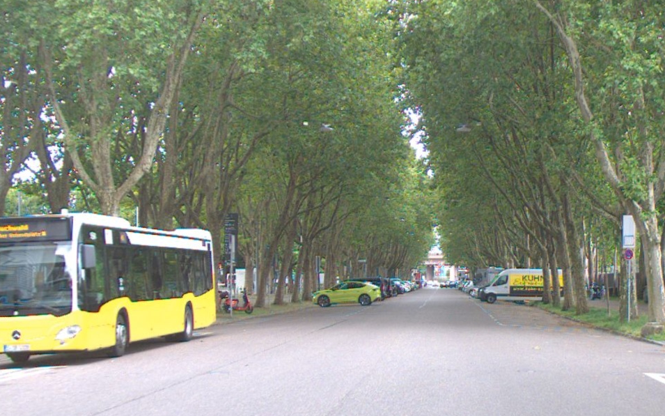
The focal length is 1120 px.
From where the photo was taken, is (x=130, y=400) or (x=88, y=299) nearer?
(x=130, y=400)

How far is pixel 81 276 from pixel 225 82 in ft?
86.0

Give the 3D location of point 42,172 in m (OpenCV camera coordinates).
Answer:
(-15.60, -1.77, 63.82)

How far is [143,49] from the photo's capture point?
115 feet

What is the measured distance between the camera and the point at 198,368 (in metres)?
21.5

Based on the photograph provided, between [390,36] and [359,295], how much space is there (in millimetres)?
34534

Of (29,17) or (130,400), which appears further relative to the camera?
(29,17)

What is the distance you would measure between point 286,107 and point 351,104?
294cm

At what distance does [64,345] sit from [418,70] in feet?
73.4

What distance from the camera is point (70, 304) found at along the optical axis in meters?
23.5

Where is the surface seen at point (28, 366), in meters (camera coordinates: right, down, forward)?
(-6.20, 3.14, 23.98)

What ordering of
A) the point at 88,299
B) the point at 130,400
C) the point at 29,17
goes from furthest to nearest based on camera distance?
the point at 29,17 > the point at 88,299 > the point at 130,400

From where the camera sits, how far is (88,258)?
23.6m

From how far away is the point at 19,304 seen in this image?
2340 cm

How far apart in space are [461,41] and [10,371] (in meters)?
25.8

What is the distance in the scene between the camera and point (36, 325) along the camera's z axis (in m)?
23.4

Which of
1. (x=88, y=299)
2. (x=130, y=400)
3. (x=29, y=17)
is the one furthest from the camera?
(x=29, y=17)

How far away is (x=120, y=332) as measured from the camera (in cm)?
2562

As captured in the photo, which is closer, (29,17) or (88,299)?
(88,299)

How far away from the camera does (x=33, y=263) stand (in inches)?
940

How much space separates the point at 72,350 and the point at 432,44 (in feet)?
88.0

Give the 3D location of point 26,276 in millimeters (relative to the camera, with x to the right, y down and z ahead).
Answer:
(-6565, 1438, 25318)

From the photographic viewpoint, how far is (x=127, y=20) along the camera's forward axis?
1367 inches
